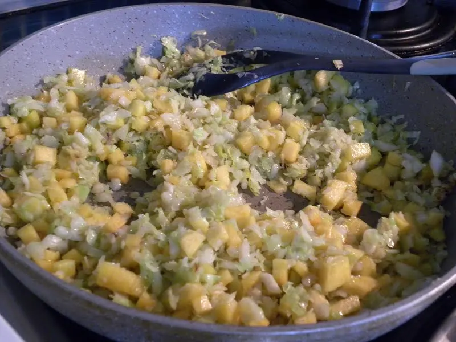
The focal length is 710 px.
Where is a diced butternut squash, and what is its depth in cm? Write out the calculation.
Pixel: (118, 279)
Endpoints: (97, 269), (143, 290)
Size in the image = √((143 - 97)² + (290 - 269)²) = 51 px
True size ≈ 2.8 cm
Depth = focal length × true size / size in the image = 710 × 2.8 / 51 = 39.0 cm
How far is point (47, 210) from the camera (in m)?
0.438
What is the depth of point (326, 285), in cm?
39.7
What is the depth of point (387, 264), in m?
0.435
